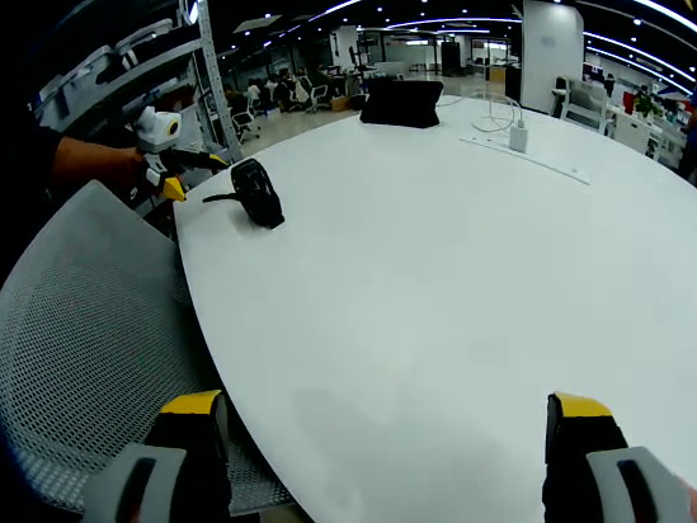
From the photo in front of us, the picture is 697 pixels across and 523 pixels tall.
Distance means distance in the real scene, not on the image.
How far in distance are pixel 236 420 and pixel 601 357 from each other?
311mm

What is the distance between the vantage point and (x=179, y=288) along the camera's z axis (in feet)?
1.082

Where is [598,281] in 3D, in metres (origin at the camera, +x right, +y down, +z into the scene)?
(0.260, 0.018, 0.192)

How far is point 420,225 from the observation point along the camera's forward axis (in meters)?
0.309

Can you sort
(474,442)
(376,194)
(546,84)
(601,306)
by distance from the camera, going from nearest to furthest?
(474,442)
(601,306)
(376,194)
(546,84)

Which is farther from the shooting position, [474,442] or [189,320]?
[189,320]

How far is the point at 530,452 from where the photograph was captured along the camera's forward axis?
0.372 ft

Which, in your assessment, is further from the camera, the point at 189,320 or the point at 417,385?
the point at 189,320

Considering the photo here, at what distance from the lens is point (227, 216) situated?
0.432 metres

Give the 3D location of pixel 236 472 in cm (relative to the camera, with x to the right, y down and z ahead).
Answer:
(-8.5, 14.7, 13.6)

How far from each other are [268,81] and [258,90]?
0.518 meters

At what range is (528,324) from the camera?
0.609 feet

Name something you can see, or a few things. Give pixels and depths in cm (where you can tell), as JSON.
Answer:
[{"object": "grey mesh chair", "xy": [78, 328]}, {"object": "tape measure", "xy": [255, 193], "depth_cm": 34.3}]

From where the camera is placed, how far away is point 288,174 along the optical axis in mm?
509

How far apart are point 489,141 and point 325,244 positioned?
0.452 m

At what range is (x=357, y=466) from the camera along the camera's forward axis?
5.46 inches

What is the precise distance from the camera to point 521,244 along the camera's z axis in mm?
255

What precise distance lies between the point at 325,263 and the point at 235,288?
10.9 cm
